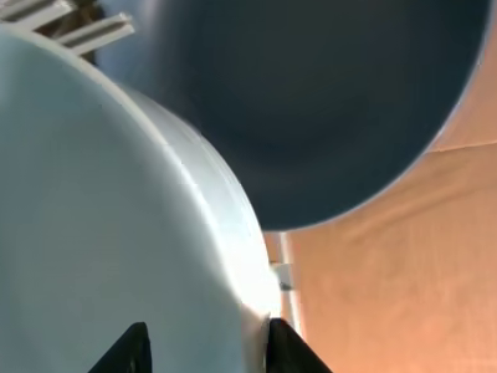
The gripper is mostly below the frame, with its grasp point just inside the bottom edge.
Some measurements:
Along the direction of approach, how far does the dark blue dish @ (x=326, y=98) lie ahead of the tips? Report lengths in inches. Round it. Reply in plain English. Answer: Only counting the approach direction, the dark blue dish @ (x=326, y=98) is forward of the fingertip plane by 6 inches.
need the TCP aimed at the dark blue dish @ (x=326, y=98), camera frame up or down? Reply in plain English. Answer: To be aimed dead at the dark blue dish @ (x=326, y=98), I should move in my camera view up.
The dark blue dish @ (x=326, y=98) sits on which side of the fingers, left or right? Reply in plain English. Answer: Measured against the claw, the dark blue dish @ (x=326, y=98) lies right.
